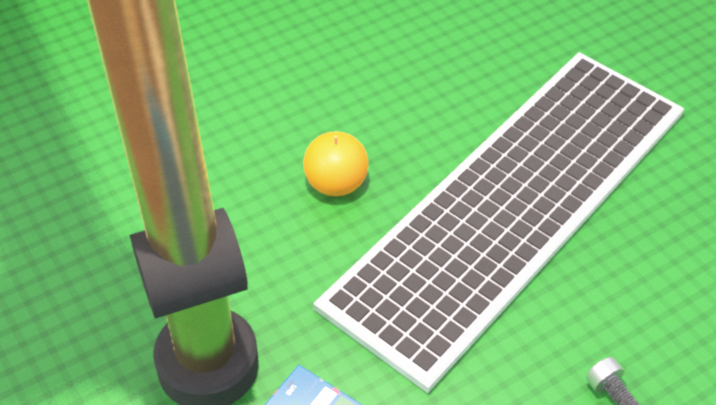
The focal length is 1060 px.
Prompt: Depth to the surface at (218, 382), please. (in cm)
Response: 86.9

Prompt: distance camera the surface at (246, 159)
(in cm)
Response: 106.9

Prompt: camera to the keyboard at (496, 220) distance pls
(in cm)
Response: 100.2

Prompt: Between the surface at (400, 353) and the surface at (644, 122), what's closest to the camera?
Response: surface at (400, 353)

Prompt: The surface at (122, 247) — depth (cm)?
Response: 99.8

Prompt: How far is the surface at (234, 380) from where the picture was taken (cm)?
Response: 87.2

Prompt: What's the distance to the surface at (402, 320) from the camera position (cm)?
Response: 93.1

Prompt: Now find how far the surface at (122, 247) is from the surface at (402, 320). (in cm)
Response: 27.6

